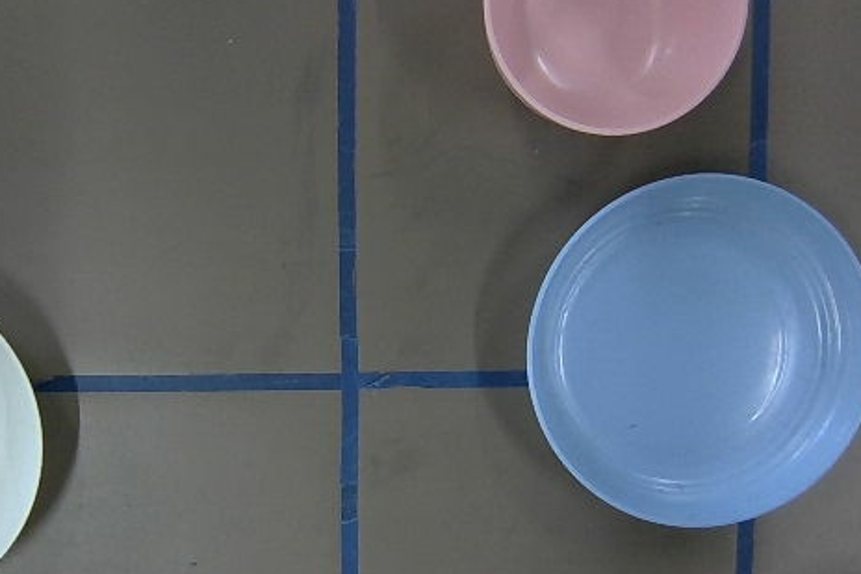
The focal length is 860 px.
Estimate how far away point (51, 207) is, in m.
0.502
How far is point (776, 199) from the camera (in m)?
0.481
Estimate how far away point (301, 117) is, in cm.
49.9
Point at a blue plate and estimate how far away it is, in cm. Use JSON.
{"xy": [704, 348], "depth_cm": 50.8}
